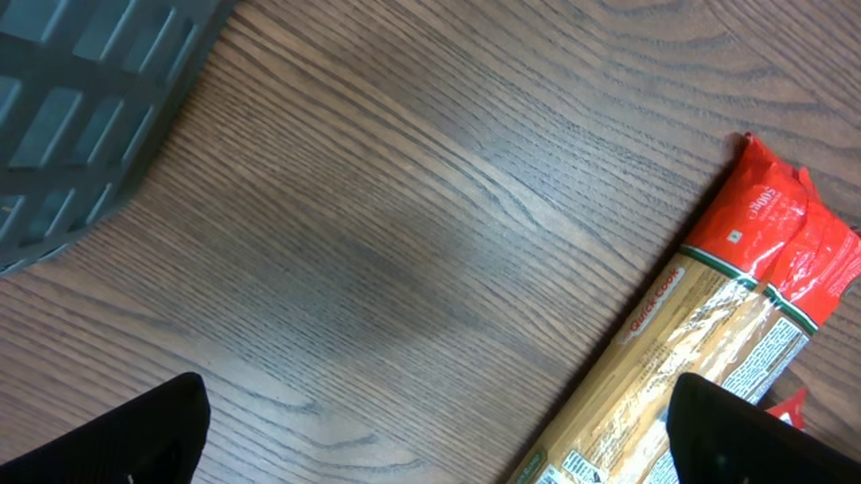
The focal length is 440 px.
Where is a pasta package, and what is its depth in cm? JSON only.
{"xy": [736, 304], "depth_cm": 21.8}
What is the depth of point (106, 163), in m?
0.19
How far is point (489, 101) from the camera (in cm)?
22.4
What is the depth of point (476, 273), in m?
0.24
